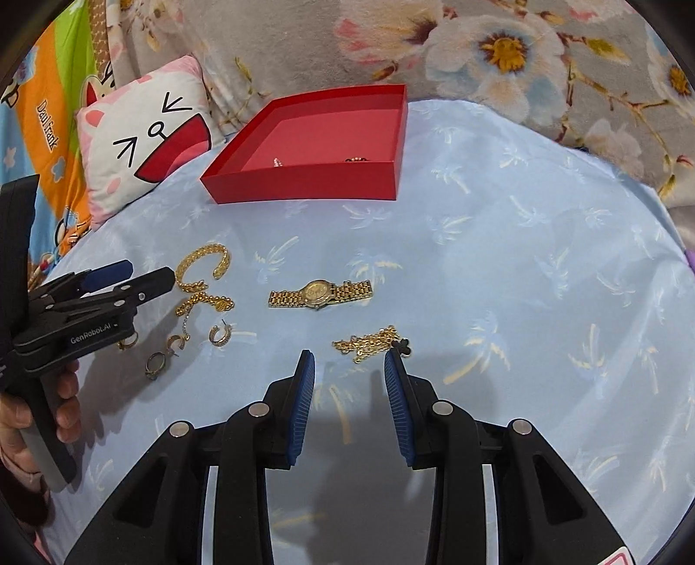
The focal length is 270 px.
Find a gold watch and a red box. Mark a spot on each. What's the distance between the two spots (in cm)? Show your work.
Gold watch: at (321, 293), depth ≈ 18.8 cm
Red box: at (303, 180), depth ≈ 26.3 cm
Difference across the image ≈ 12.1 cm
Depth difference = 26.3 − 18.8 = 7.5 cm
Distance = √(difference across the image² + depth difference²) = √(12.1² + 7.5²) = 14.2 cm
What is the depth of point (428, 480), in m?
0.11
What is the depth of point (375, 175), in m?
0.24
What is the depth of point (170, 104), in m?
0.38
